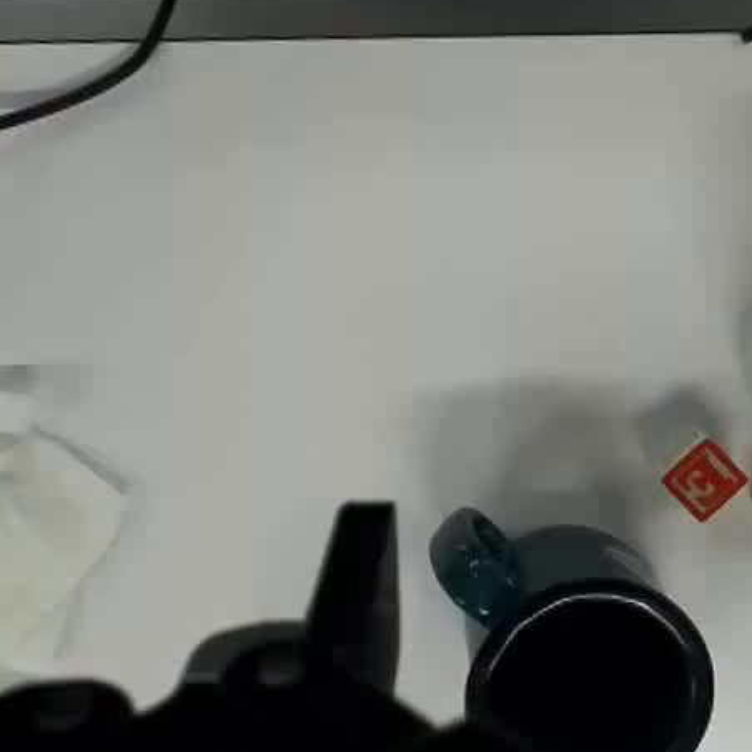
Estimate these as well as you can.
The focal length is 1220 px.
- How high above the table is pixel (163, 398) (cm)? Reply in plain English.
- Its height is 0.0 centimeters.
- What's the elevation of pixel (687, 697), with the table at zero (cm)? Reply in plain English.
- It's 8.8 centimeters up.
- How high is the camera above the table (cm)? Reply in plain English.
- The camera is at 55.5 centimeters.
